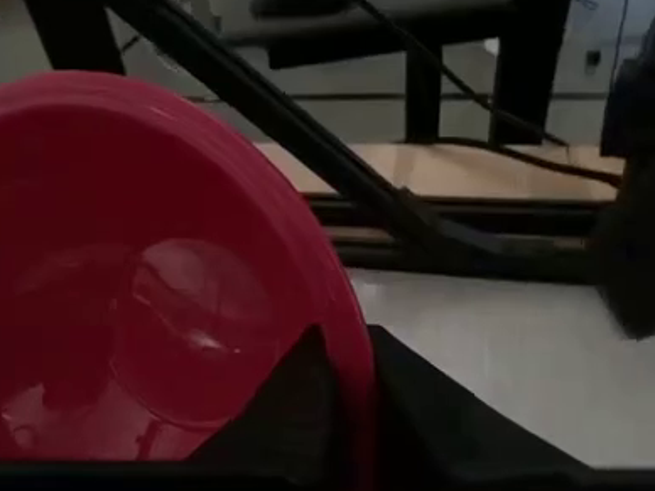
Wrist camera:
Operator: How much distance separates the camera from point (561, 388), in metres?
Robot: 0.296 metres
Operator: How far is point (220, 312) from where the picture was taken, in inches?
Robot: 5.3 inches
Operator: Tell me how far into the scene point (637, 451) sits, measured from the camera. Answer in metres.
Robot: 0.267 metres
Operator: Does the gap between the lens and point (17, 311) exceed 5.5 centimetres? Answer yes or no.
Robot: yes
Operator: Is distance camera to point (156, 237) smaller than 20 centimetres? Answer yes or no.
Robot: yes
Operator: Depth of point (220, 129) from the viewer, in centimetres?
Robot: 9.8 centimetres
